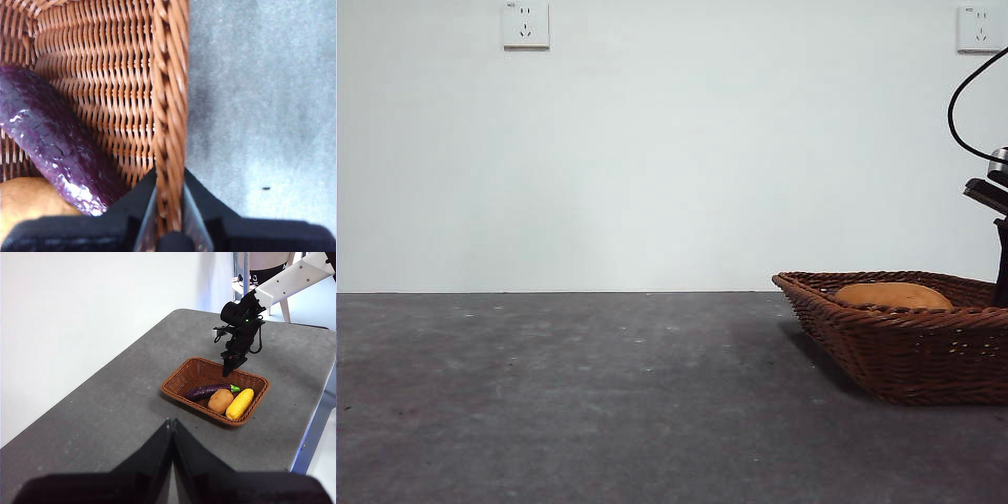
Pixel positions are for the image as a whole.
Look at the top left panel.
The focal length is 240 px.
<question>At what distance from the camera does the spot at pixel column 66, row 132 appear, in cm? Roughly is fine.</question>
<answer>16 centimeters.</answer>
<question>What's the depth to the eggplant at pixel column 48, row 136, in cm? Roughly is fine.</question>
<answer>16 centimeters.</answer>
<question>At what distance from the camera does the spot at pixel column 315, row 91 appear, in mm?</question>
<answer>135 millimeters.</answer>
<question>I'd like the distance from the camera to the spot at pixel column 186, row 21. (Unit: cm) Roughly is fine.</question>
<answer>10 centimeters.</answer>
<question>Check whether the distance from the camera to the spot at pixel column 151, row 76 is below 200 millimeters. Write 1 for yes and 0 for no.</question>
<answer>1</answer>
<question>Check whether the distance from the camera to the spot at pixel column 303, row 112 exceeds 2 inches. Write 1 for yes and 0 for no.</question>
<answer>1</answer>
